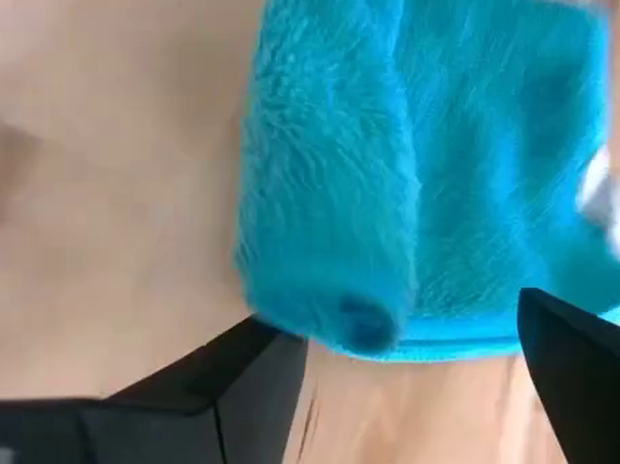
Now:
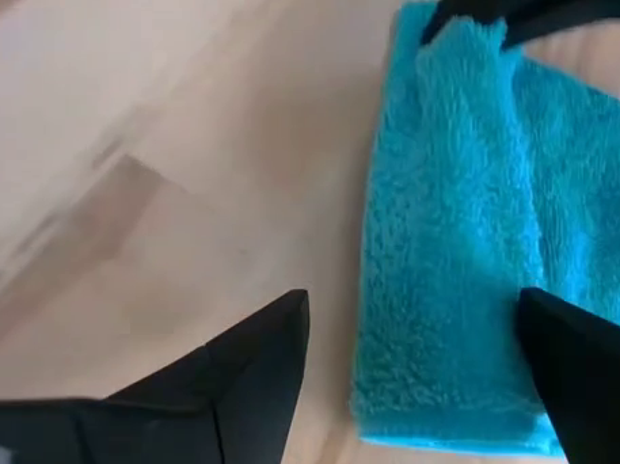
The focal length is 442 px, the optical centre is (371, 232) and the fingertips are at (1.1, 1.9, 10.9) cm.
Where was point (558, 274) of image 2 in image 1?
[482, 180]
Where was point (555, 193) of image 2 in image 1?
[473, 100]
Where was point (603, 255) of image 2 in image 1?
[532, 155]
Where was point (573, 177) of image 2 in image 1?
[491, 80]
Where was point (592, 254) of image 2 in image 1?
[520, 155]
